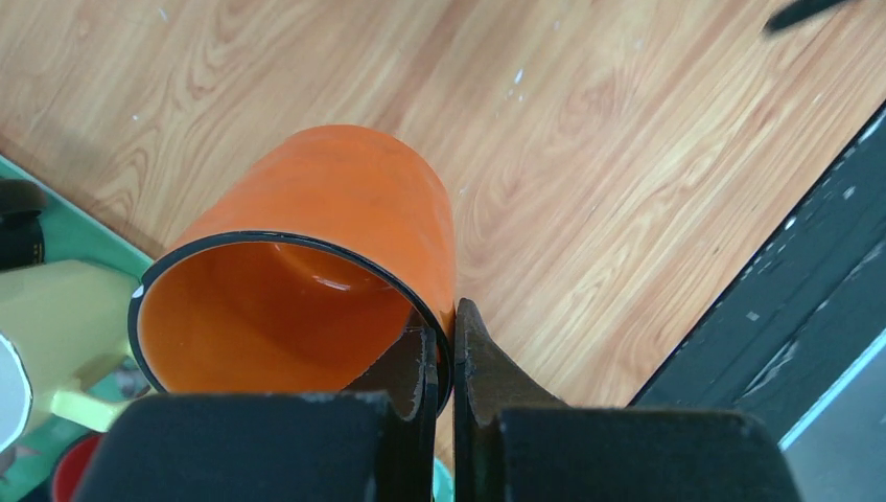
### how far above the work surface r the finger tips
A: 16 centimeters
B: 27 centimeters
A

